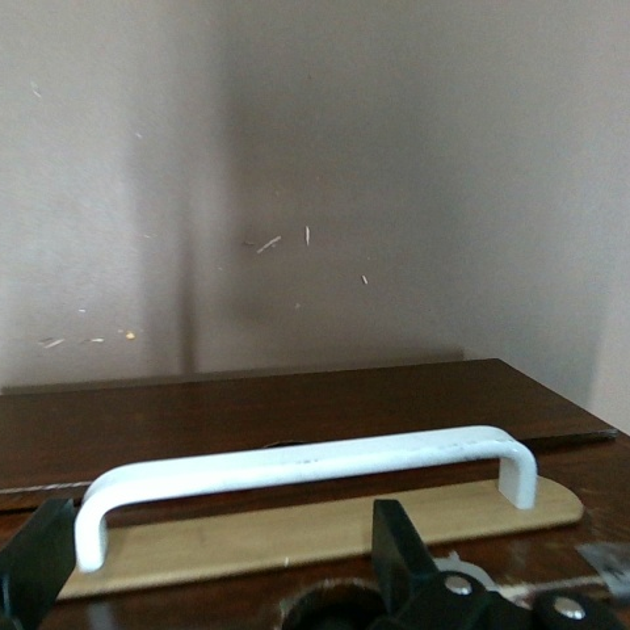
[request] lateral/vertical alignment correction for the white handle
[reply] left 1.6 centimetres and up 0.9 centimetres
[request] From the fingertips, how far forward (along the gripper axis) is the white handle?
[reply] 0.7 centimetres
